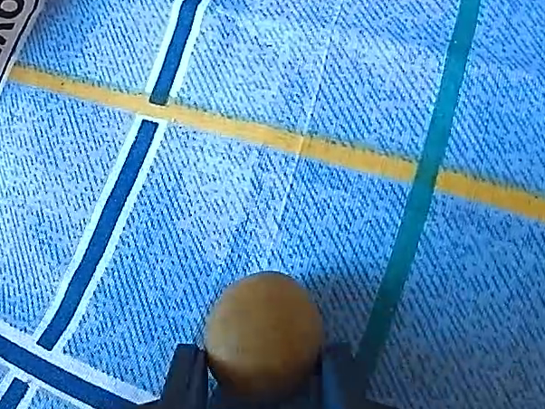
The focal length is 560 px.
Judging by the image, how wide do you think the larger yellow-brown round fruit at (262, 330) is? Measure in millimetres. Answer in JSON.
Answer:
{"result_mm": 25}
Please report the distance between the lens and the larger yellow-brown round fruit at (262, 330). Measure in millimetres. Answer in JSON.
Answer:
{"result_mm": 114}
